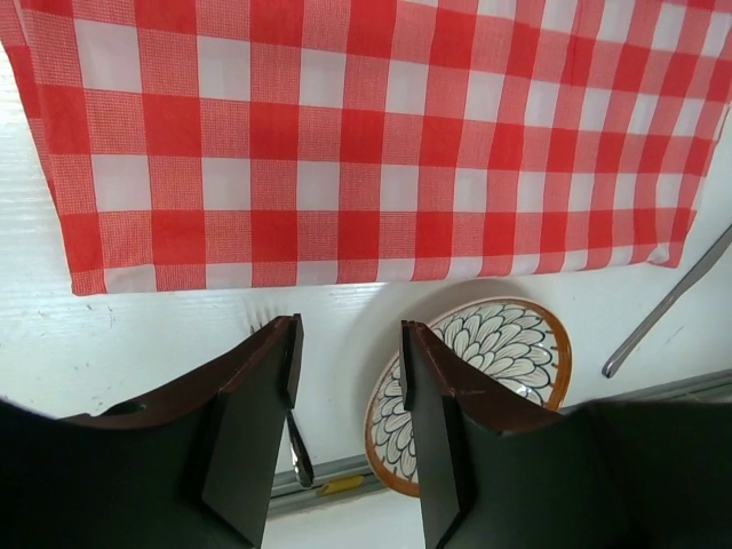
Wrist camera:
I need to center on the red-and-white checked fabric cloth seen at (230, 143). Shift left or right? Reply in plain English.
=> The red-and-white checked fabric cloth? left.
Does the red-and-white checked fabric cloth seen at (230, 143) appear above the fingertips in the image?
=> Yes.
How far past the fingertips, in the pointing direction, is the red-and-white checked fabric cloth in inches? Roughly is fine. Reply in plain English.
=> 6 inches forward.
